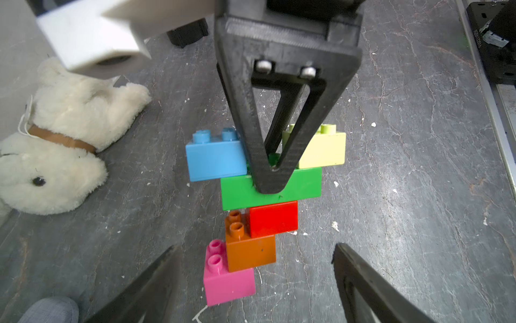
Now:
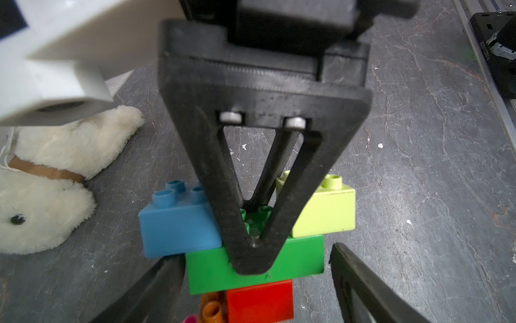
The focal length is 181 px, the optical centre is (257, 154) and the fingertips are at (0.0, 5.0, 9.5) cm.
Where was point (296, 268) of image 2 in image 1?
[300, 194]
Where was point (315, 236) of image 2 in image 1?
[315, 168]
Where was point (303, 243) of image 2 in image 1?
[306, 173]
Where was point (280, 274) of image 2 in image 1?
[289, 196]
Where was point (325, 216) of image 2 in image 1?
[322, 153]
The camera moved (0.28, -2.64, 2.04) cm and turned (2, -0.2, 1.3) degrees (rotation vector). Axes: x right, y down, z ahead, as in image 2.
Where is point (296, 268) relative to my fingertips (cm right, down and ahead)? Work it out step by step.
Match in image 1: (300, 194)
Lens distortion: small
Without the rotation = (300, 194) rotated by (-2, 0.2, -1.3) degrees = (302, 200)
Shift in y = 200 - 268 = -68 px
Pixels from centre = 200 - 154 = 46 px
Depth = (focal length * move down - pixels from centre * move ahead) / shift = (181 * (-2.64) - 46 * 2.04) / (-68) = (-477.84 - 93.84) / (-68) = -571.68 / (-68) = 8.4 cm
Right of the camera: about 1.8 cm
Down from the camera: about 5.0 cm
From the fingertips = (right, down, depth) - fingertips = (1.8, 5.0, 8.4) - (0.0, 5.0, 9.5) = (1.8, 0.0, -1.1) cm
Between the fingers? yes
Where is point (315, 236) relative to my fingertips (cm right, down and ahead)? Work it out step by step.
Match in image 1: (315, 168)
Lens distortion: small
Without the rotation = (315, 168) rotated by (-2, 0.2, -1.3) degrees = (316, 173)
Shift in y = 173 - 236 = -63 px
Pixels from centre = 173 - 154 = 19 px
Depth = (focal length * move down - pixels from centre * move ahead) / shift = (181 * (-2.64) - 19 * 2.04) / (-63) = (-477.84 - 38.76) / (-63) = -516.6 / (-63) = 8.2 cm
Right of the camera: about 2.6 cm
Down from the camera: about 3.5 cm
From the fingertips = (right, down, depth) - fingertips = (2.6, 3.5, 8.2) - (0.0, 5.0, 9.5) = (2.6, -1.5, -1.3) cm
Between the fingers? no
